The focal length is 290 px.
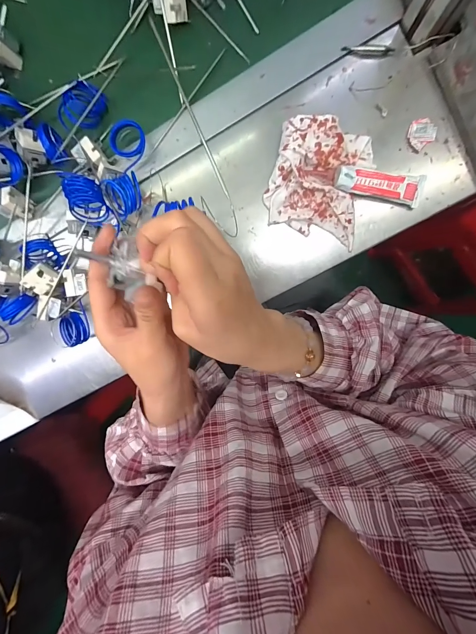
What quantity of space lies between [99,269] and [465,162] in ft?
1.409

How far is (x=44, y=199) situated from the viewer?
410 mm

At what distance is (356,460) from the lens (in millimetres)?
224

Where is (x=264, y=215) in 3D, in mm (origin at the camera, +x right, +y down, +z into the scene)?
(35, -133, 376)

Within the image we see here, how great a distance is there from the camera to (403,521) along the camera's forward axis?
15.8 cm

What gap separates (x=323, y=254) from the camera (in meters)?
0.378

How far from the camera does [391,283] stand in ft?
3.289

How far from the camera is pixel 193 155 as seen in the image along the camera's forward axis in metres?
0.373

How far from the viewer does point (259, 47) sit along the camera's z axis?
0.356 metres

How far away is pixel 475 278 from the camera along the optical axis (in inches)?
27.29

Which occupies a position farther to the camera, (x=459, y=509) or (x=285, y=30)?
(x=285, y=30)

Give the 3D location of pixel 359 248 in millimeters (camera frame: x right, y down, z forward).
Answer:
(157, -90, 373)

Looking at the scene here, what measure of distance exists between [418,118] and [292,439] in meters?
0.396

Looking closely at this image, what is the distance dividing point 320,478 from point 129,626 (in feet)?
0.510

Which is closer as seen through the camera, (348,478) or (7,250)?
(348,478)

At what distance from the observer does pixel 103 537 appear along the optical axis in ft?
0.824

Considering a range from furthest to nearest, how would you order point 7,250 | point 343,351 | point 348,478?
point 7,250 → point 343,351 → point 348,478

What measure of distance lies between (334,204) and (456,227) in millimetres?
501

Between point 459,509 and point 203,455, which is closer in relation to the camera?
point 459,509

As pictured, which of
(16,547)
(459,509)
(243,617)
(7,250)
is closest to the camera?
(243,617)

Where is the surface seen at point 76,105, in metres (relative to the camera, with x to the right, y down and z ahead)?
(-0.205, -0.268, 0.363)

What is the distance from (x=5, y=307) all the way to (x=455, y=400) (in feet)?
1.695

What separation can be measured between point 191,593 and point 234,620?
0.040 m
